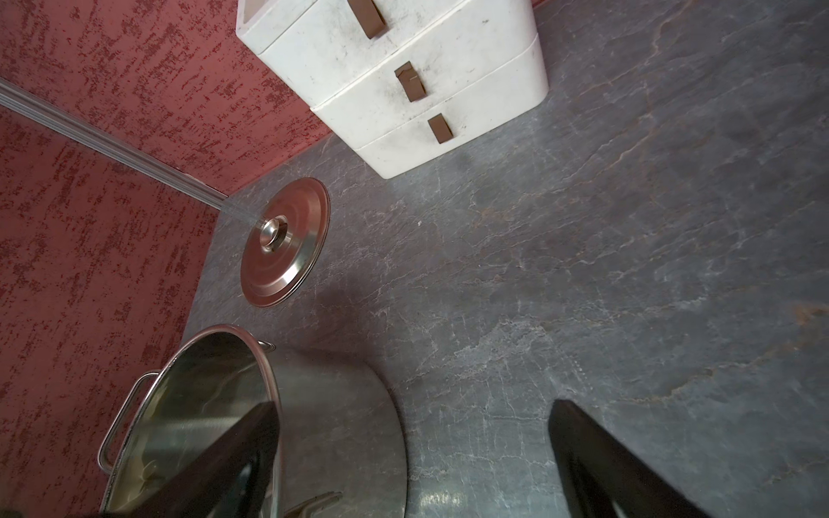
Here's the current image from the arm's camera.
Question: Which way should I jog the tool to line it up with the steel pot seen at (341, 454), left or right? Tell me briefly.
Answer: Going by the photo, left.

Question: How far off is the steel pot from whoever took this picture? Tell me briefly.
Answer: I'd say 9.3 in.

Question: I'd like to know the vertical offset, gripper frame, from my fingers' line to the steel pot. Tell me briefly.
Answer: A correction of 6.0 in down.

